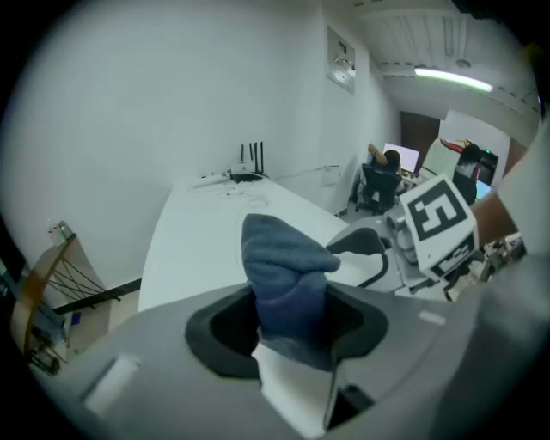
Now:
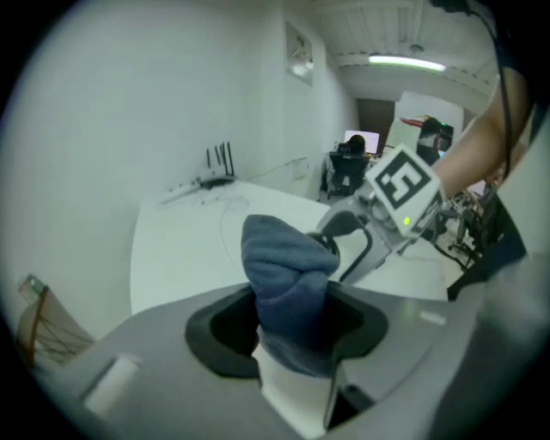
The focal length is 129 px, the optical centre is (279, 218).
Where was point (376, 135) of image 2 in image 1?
[416, 153]
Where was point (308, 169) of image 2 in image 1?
[339, 178]
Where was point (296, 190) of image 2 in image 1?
[321, 197]
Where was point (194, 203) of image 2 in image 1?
[220, 194]
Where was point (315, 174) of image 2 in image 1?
[346, 183]
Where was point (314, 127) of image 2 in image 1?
[352, 136]
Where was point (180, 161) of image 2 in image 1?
[215, 153]
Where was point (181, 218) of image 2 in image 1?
[206, 206]
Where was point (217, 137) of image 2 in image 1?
[252, 134]
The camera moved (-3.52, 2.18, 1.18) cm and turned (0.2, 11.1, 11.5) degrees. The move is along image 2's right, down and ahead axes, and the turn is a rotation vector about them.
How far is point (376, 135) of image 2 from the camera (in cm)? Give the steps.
In image 1: (416, 153)
Lens distortion: too large to triangulate
Estimated depth ≈ 156.9 cm
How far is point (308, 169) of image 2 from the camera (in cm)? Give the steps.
In image 1: (339, 178)
Lens distortion: small
Corrected for the turn = (339, 178) rotated by (-0.2, -11.1, -11.5) degrees = (303, 173)
Parallax in x = 303 - 308 = -5 px, too small to triangulate
Estimated depth ≈ 145.8 cm
